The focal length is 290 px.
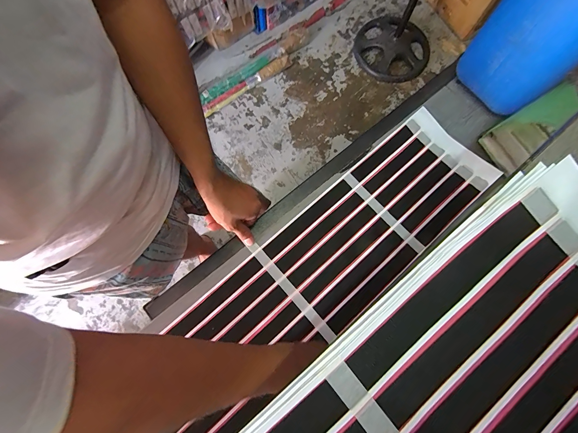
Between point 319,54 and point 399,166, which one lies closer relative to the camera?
point 399,166

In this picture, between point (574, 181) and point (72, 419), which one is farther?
point (574, 181)

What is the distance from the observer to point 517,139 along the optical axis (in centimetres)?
55.0

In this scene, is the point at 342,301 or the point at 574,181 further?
the point at 342,301

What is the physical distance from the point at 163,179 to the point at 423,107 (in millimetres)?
542

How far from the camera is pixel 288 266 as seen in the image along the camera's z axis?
551 millimetres

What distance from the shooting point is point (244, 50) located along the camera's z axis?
1618mm

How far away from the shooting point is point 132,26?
323 millimetres

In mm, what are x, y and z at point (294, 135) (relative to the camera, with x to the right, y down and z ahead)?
(28, -421, 1525)

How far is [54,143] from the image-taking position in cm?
25.2

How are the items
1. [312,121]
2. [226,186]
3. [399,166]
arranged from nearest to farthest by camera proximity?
[226,186] → [399,166] → [312,121]

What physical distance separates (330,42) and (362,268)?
62.19 inches

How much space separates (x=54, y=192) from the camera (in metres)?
0.26

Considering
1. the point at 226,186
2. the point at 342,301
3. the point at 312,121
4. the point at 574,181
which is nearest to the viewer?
the point at 574,181

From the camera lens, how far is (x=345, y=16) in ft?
5.83

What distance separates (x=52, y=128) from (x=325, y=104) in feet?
4.88

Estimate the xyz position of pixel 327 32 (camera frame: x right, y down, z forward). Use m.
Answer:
(0.226, -1.082, 1.729)

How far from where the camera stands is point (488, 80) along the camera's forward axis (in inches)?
23.71

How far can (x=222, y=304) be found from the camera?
522mm

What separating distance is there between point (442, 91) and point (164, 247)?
686 mm

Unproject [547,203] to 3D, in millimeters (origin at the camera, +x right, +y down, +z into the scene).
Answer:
(214, -11, 245)

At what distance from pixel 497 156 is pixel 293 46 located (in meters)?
1.42

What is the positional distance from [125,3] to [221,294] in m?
0.43
